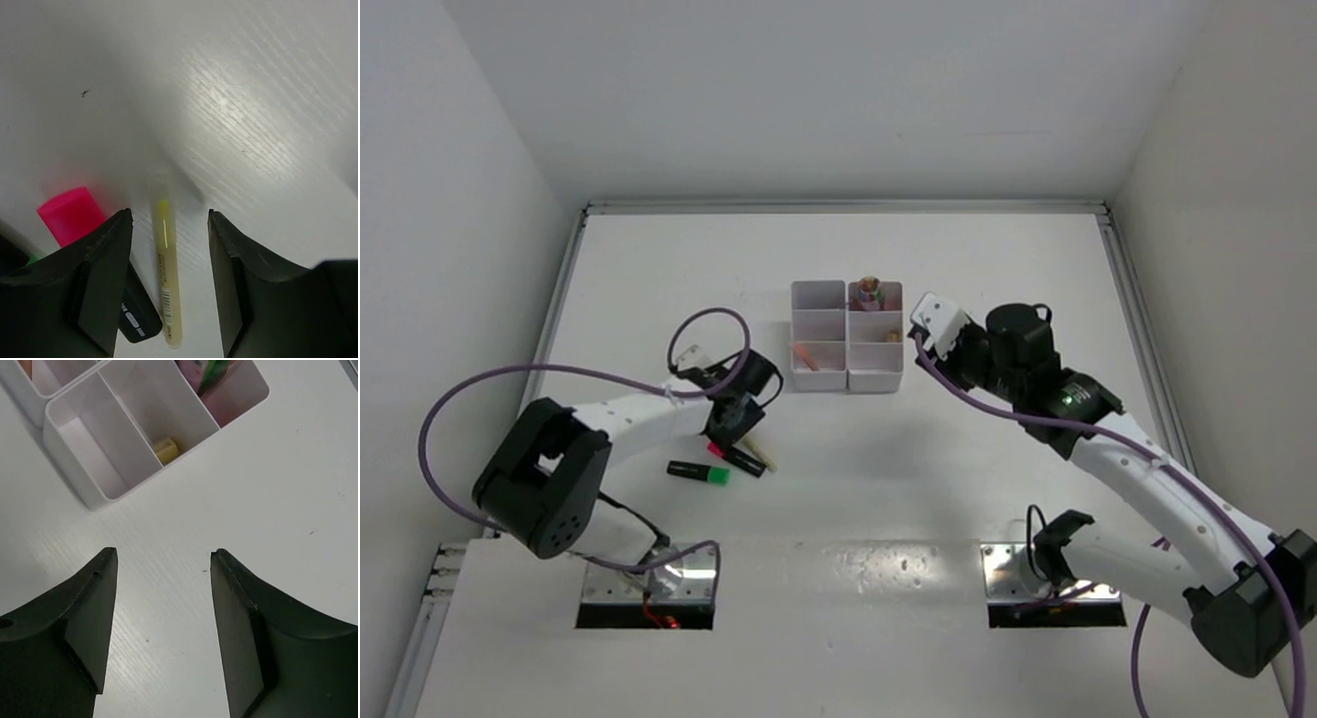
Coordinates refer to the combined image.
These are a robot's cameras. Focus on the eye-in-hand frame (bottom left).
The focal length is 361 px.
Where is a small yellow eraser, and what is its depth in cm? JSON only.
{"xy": [164, 447], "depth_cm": 33.2}
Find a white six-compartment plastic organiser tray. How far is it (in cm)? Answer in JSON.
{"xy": [74, 473], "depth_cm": 31.5}
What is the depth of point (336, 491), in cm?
48.0
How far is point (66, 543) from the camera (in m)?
0.335
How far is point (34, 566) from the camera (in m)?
0.321
